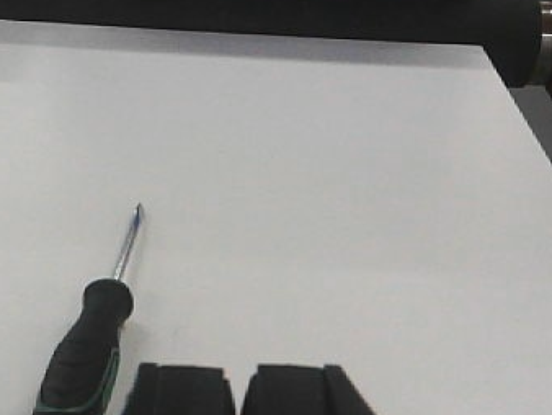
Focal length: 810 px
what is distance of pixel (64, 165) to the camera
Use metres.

0.552 meters.

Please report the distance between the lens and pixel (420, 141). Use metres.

0.614 meters.

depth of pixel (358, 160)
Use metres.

0.584 meters.

